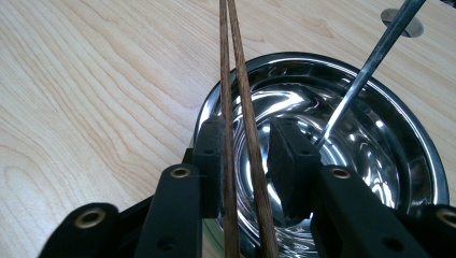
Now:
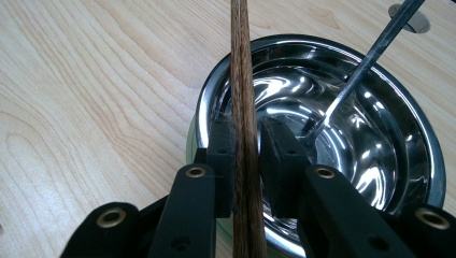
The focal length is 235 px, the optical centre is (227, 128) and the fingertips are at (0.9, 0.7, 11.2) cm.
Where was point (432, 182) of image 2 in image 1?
[436, 200]
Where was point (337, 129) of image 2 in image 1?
[336, 144]
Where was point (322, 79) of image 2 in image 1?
[319, 95]
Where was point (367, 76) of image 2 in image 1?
[364, 91]
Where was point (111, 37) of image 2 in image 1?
[105, 60]
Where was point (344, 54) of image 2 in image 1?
[340, 69]
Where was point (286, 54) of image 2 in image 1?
[284, 71]
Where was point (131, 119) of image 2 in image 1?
[129, 145]
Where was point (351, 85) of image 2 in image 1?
[348, 100]
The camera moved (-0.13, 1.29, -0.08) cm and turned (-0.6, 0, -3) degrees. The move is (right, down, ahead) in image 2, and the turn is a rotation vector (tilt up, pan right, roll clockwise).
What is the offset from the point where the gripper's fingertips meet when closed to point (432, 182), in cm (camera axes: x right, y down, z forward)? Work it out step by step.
Same point in image 1: (436, 200)
Lens distortion: small
With the camera's turn undone = (436, 200) rotated by (0.6, 0, 3) degrees = (431, 208)
Disparity in y = 208 - 182 = 26 px
Pixels from centre = 208 - 128 = 80 px
Depth = (focal length × move down - pixels from centre × move ahead) / disparity = (235 × 1.29 - 80 × (-0.08)) / 26 = (303.15 - (-6.4)) / 26 = 309.55 / 26 = 11.9 cm
Right of the camera = (x - centre x) × depth / focal length = (432 - 227) × 11.9 / 235 = 10.4 cm
Down from the camera = (y - centre y) × depth / focal length = (182 - 128) × 11.9 / 235 = 2.7 cm
From the fingertips = (right, down, depth) - fingertips = (10.4, 2.7, 11.9) - (0.9, 0.7, 11.2) = (9.5, 2.0, 0.7) cm
If I closed now, would that point be between the fingertips? no
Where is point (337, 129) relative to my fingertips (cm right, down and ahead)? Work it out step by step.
Same point in image 1: (336, 144)
Lens distortion: small
With the camera's turn undone = (336, 144) rotated by (0.6, 0, 3) degrees = (335, 147)
Disparity in y = 147 - 129 = 18 px
Pixels from centre = 147 - 128 = 19 px
Depth = (focal length × move down - pixels from centre × move ahead) / disparity = (235 × 1.29 - 19 × (-0.08)) / 18 = (303.15 - (-1.52)) / 18 = 304.67 / 18 = 16.9 cm
Right of the camera = (x - centre x) × depth / focal length = (337 - 227) × 16.9 / 235 = 7.9 cm
Down from the camera = (y - centre y) × depth / focal length = (129 - 128) × 16.9 / 235 = 0.1 cm
From the fingertips = (right, down, depth) - fingertips = (7.9, 0.1, 16.9) - (0.9, 0.7, 11.2) = (7.0, -0.6, 5.7) cm
If I closed now, would that point be between the fingertips? no
